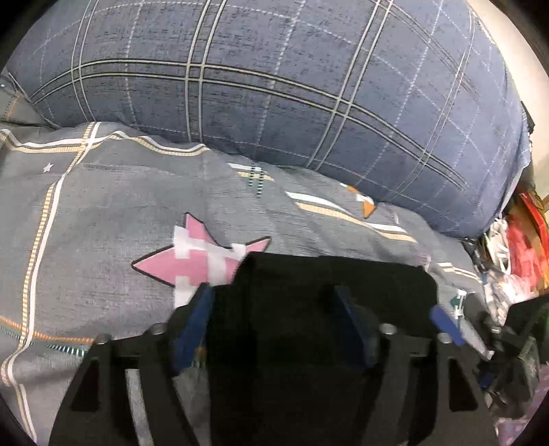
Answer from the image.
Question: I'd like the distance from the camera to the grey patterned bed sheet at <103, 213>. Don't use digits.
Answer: Thirteen centimetres

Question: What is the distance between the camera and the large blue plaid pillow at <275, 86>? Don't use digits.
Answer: Seventeen centimetres

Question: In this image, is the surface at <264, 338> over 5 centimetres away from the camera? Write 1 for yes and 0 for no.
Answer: 1

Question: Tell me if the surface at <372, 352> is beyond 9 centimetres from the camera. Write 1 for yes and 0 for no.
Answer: 0

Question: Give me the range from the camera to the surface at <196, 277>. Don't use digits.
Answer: Thirteen centimetres

